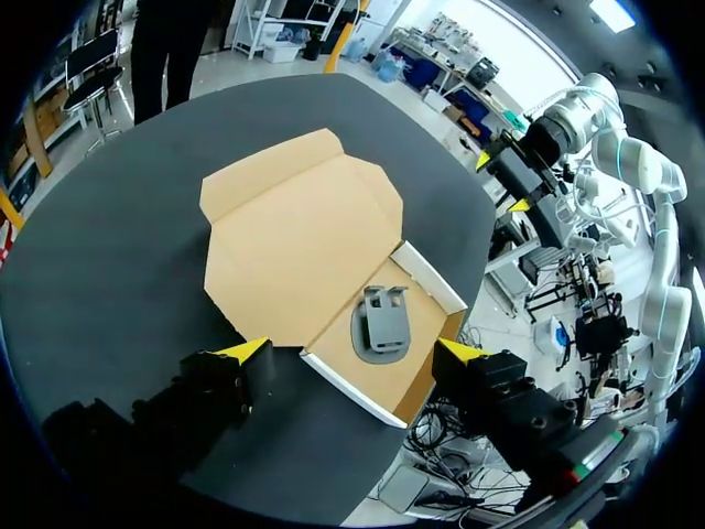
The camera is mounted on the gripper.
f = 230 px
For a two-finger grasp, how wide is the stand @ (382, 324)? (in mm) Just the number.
73
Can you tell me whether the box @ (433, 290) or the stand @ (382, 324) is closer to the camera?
stand
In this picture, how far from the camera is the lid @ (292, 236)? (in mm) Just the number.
212
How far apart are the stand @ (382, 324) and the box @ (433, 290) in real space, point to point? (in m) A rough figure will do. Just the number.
0.11
